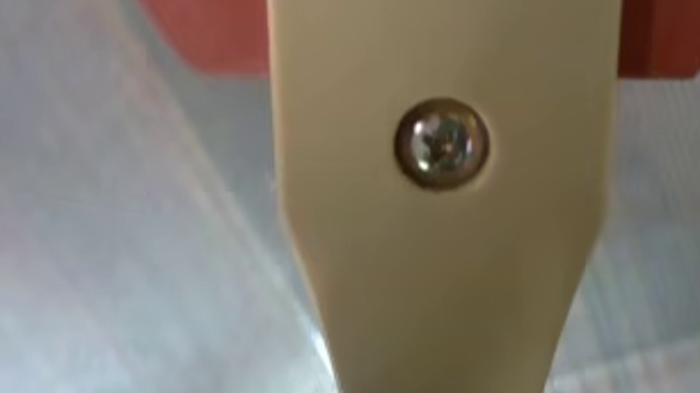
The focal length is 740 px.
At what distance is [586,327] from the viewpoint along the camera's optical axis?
8.74 inches

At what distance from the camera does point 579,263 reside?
0.07 m

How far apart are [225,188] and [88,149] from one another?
0.04 meters

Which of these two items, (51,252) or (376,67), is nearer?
(376,67)

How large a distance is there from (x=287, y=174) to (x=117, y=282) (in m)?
0.19

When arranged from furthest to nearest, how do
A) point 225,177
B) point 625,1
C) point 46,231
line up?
point 46,231
point 225,177
point 625,1

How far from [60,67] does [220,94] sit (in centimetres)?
4.8

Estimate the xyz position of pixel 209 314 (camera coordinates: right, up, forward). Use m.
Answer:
(-0.045, -0.038, 0.249)

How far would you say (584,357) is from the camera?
22.6cm

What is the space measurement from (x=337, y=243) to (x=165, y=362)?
0.664ft

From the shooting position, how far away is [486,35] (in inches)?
2.58

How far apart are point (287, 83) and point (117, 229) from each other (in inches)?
7.33

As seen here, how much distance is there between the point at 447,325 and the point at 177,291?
0.18m

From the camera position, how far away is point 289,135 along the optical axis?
0.07 m

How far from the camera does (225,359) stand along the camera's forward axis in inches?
10.08

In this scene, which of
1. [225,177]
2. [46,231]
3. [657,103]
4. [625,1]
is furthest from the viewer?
[46,231]

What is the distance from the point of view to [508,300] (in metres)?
0.08

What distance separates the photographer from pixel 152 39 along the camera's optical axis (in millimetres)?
212

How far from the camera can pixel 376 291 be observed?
0.252 ft

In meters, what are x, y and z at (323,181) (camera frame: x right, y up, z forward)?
(-0.002, 0.002, 0.073)

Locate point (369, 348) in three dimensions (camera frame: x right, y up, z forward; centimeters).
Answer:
(0.2, -1.6, 7.9)

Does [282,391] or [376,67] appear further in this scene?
[282,391]

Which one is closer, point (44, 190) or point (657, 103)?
point (657, 103)
